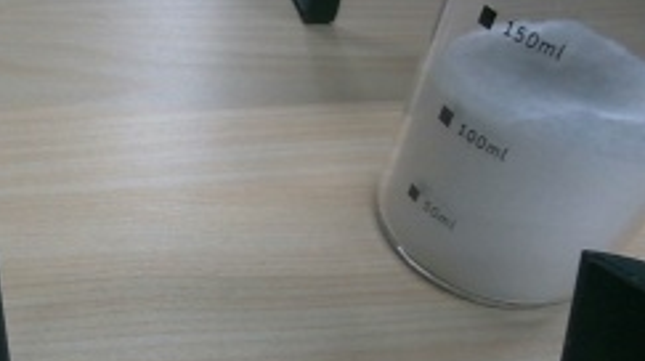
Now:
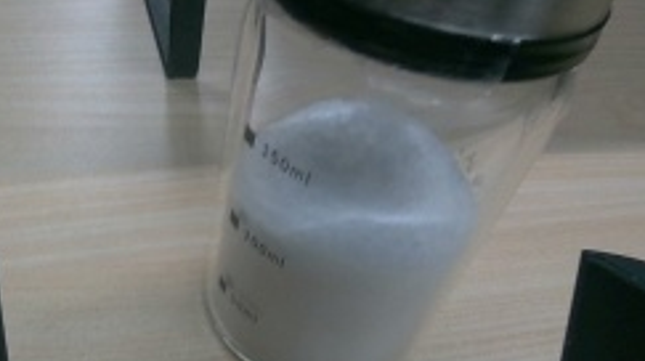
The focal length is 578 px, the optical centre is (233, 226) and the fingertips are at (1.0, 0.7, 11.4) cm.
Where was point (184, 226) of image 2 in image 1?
[342, 154]
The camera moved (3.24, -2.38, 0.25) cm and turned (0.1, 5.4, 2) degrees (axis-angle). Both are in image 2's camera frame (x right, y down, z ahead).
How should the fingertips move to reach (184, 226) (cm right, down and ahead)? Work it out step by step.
Same point in image 1: (342, 154)
Lens distortion: small
Corrected for the turn = (342, 154) rotated by (-0.1, -5.4, -2) degrees = (284, 153)
Shift in x = 284 - 184 = 100 px
Pixels from centre = 284 - 233 = 51 px
Depth = (focal length * move right - pixels from centre * move ahead) / shift = (578 * 3.24 - 51 * 0.25) / 100 = (1872.72 - 12.75) / 100 = 1859.97 / 100 = 18.6 cm
Right of the camera = (x - centre x) * depth / focal length = (184 - 233) * 18.6 / 578 = -1.6 cm
Down from the camera = (y - centre y) * depth / focal length = (226 - 226) * 18.6 / 578 = 0.0 cm
From the fingertips = (right, down, depth) - fingertips = (-1.6, 0.0, 18.6) - (1.0, 0.7, 11.4) = (-2.6, -0.7, 7.2) cm
Is that point where the fingertips would close? no
